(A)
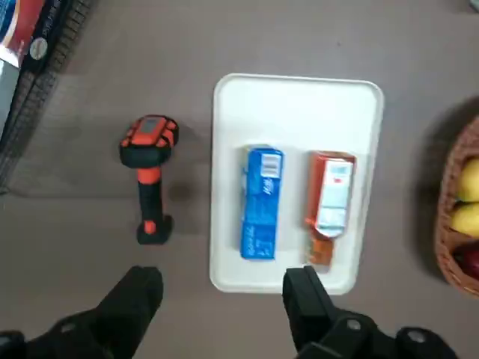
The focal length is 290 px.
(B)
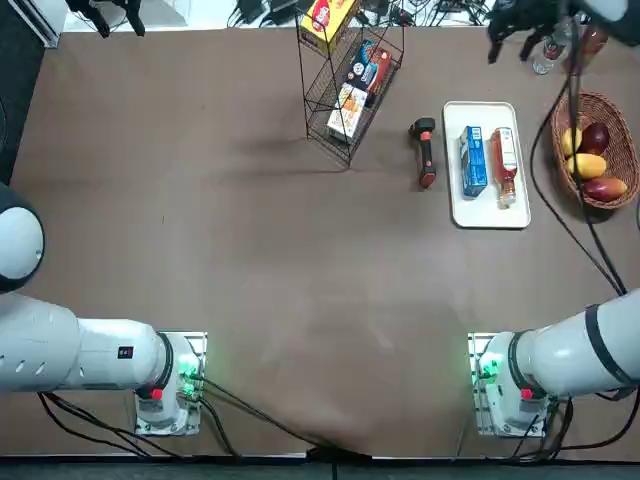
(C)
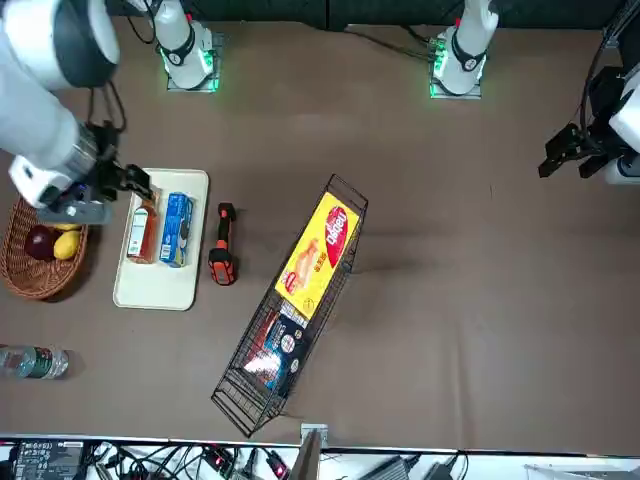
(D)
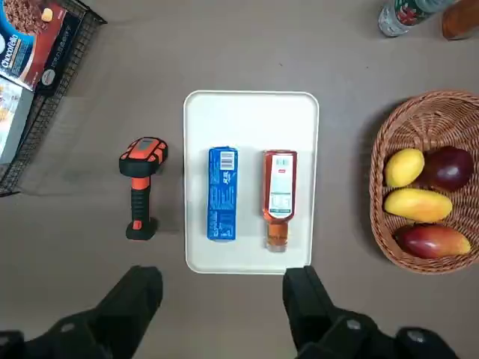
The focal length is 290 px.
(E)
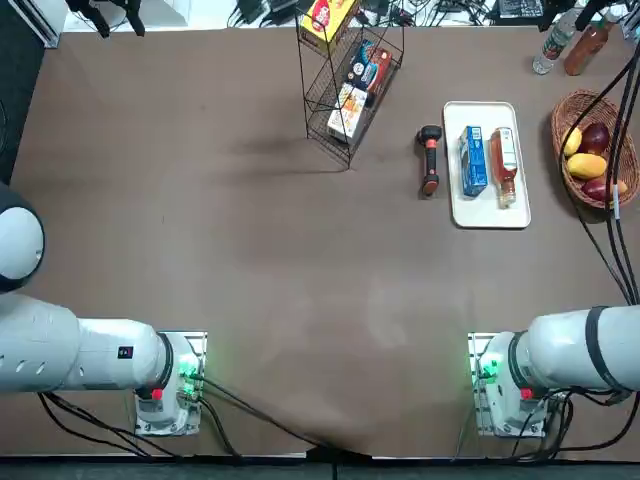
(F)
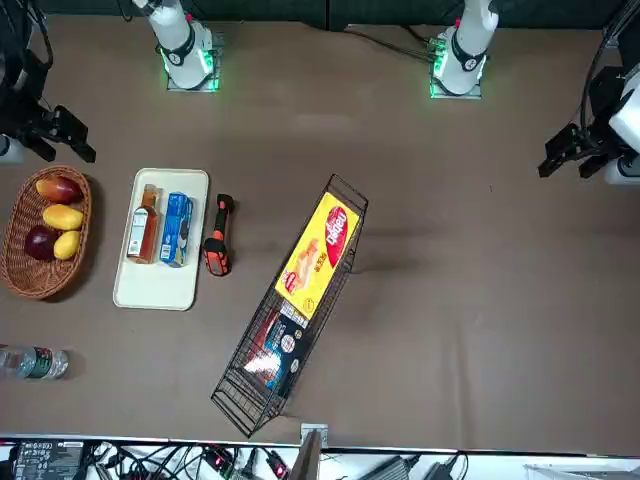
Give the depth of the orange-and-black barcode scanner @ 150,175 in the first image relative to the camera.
It's about 40 cm away.
